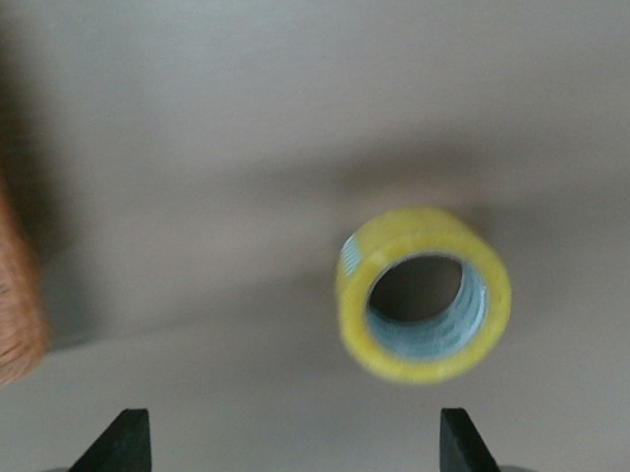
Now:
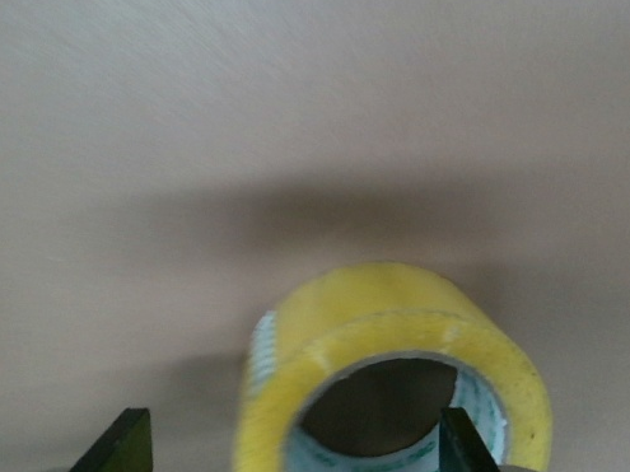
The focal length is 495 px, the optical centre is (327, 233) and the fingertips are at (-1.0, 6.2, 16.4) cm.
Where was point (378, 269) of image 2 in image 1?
[414, 209]
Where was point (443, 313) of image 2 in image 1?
[450, 230]
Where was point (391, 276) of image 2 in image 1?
[422, 212]
